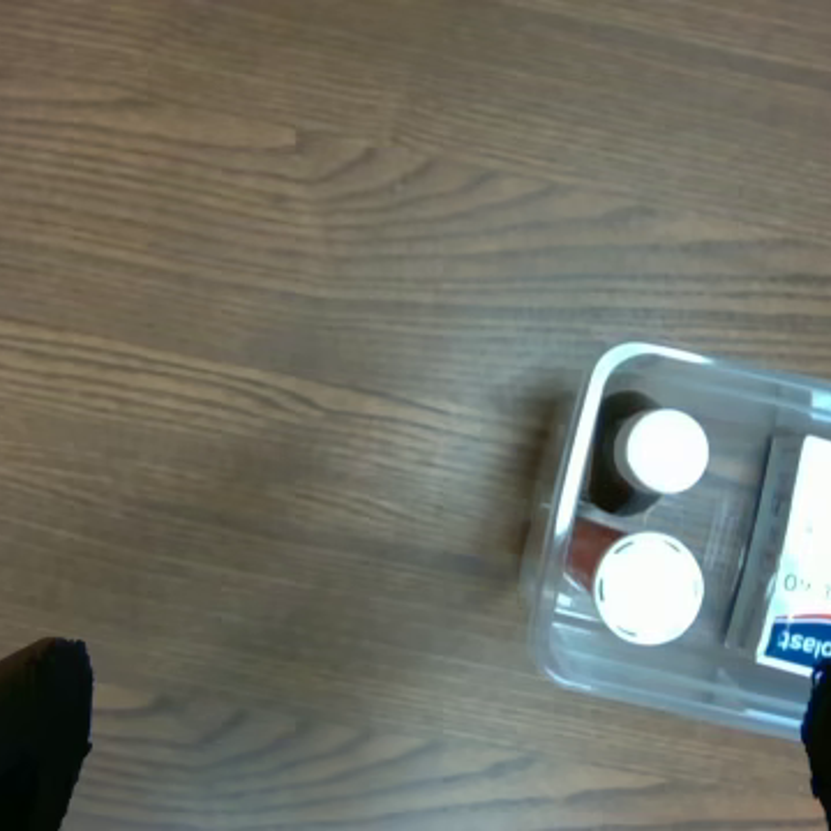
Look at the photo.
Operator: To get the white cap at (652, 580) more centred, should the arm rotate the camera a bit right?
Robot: yes
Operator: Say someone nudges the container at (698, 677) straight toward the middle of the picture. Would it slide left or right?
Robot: left
